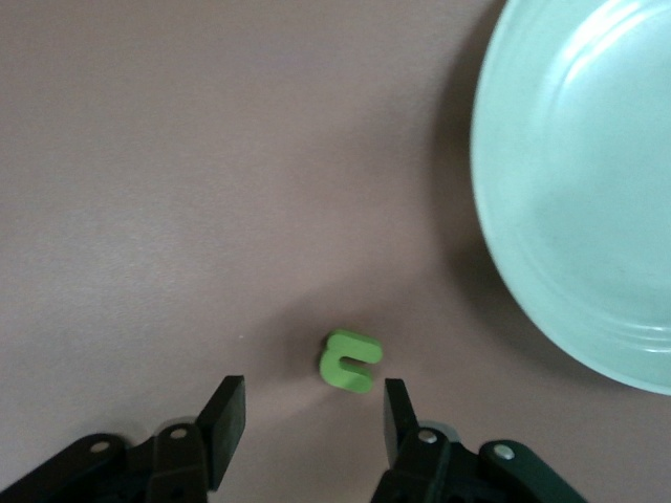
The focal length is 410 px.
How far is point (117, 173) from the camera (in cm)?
16.9
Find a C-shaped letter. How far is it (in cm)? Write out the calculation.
Pixel: (331, 363)
Edges: (342, 388), (358, 333)
Span in the image = √((358 - 342)² + (388 - 333)²) = 57 px
Physical span ≈ 2.6 cm
Distance from the camera = focal length · physical span / span in the image = 410 · 2.6 / 57 = 18.7 cm
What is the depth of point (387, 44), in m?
0.163
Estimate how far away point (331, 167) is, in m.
0.170
